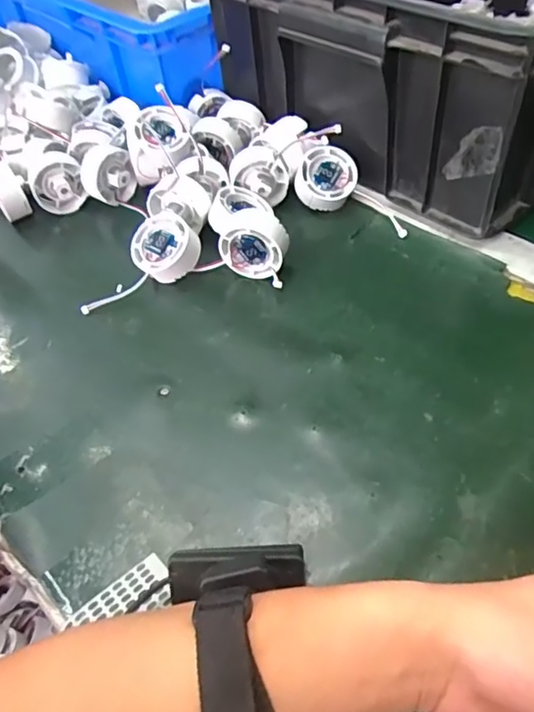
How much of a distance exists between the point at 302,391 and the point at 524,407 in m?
0.149

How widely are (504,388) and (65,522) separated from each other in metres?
0.302

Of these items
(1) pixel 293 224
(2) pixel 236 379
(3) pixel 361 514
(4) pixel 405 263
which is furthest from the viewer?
(1) pixel 293 224

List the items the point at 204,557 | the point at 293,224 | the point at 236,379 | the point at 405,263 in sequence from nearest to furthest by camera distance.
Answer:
1. the point at 204,557
2. the point at 236,379
3. the point at 405,263
4. the point at 293,224

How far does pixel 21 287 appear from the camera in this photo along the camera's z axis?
52.0cm

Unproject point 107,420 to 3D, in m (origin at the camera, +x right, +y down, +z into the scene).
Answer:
(-0.112, 0.045, 0.396)

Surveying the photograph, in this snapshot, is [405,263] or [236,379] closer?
[236,379]

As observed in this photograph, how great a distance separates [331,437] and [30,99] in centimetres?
51.8

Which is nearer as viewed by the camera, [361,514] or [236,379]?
[361,514]

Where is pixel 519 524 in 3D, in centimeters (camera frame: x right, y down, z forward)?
(14.3, 9.5, 31.9)

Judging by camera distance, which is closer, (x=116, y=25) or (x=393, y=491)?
(x=393, y=491)

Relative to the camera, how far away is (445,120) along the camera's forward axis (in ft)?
1.467

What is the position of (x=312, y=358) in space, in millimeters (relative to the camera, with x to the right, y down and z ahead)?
(34, 2, 422)

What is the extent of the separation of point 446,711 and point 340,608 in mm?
59

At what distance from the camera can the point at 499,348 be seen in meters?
0.409

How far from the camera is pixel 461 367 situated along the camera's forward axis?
402 millimetres

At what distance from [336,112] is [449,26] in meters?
0.169

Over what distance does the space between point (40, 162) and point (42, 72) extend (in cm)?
18.1

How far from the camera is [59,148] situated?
572 mm

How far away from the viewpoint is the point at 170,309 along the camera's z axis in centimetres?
47.6

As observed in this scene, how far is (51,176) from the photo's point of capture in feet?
1.791

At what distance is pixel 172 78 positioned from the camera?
1.913 ft

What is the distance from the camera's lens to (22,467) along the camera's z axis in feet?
1.236
